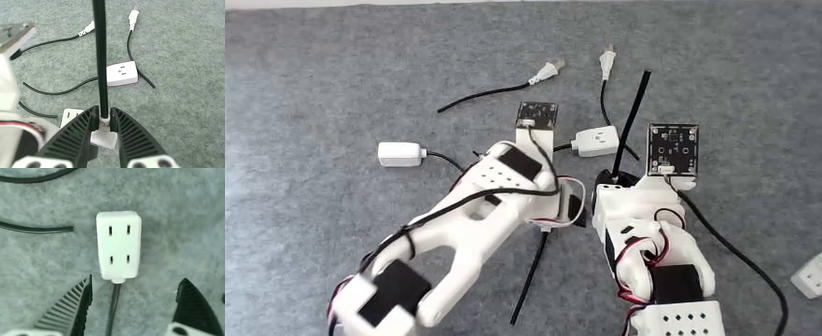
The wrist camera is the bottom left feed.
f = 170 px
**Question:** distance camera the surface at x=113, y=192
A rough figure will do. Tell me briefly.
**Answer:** 13 cm or so.

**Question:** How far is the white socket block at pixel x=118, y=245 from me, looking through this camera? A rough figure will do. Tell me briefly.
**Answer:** 12 cm.

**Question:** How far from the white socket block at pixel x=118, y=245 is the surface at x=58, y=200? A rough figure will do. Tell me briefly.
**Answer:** About 6 cm, straight-line.

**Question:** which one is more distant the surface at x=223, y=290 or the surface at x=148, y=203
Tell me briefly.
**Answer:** The surface at x=223, y=290, it's more distant.

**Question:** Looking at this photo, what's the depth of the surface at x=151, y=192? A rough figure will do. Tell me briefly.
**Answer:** It's about 13 cm away.

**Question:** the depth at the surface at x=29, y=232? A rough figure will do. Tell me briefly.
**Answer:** It's about 13 cm away.

